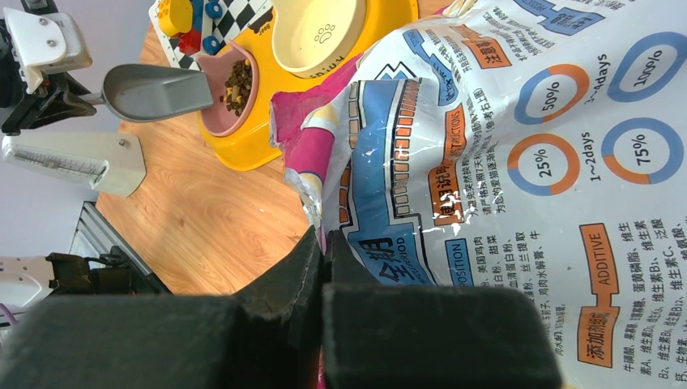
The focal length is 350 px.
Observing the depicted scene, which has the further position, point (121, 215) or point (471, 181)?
point (121, 215)

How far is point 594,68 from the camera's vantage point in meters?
0.122

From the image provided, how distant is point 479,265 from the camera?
14.2 cm

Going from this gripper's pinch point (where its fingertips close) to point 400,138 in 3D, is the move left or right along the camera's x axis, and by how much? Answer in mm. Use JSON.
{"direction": "right", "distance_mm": 30}

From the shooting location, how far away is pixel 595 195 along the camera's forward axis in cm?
13.2

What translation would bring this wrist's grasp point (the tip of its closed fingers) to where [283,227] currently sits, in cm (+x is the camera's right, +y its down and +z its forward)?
(-6.9, 2.8, 31.4)

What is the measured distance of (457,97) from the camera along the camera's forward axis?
13.4 centimetres

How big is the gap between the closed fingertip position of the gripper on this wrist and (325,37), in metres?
0.337

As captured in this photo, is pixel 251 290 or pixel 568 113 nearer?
pixel 251 290

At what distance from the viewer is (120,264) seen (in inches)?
26.81

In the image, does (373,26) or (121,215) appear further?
(121,215)

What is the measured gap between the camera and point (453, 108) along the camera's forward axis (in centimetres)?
13.5

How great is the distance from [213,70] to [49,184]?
552mm

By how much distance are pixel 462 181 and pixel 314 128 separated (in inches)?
2.54

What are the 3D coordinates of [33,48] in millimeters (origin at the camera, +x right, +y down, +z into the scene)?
(-258, -121, 290)

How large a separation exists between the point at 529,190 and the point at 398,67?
0.241 feet

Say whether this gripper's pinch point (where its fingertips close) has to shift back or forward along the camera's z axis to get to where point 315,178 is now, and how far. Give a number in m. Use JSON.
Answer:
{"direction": "back", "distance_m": 0.026}

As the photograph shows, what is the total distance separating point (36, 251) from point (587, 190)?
1.053 m

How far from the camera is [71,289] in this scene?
545 millimetres

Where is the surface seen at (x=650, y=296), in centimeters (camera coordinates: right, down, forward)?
(11.1, 3.7, 12.4)

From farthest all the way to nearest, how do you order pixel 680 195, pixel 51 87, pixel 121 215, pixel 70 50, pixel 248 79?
1. pixel 121 215
2. pixel 248 79
3. pixel 51 87
4. pixel 70 50
5. pixel 680 195

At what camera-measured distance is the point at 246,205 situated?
51.0 centimetres

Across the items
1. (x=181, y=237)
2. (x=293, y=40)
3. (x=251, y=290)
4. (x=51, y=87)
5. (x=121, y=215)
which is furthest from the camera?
(x=121, y=215)

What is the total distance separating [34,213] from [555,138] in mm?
1000

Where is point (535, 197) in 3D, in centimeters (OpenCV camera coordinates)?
(7.8, 0.2, 13.8)

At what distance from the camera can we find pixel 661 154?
12.5 cm

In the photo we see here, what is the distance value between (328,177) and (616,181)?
10.9cm
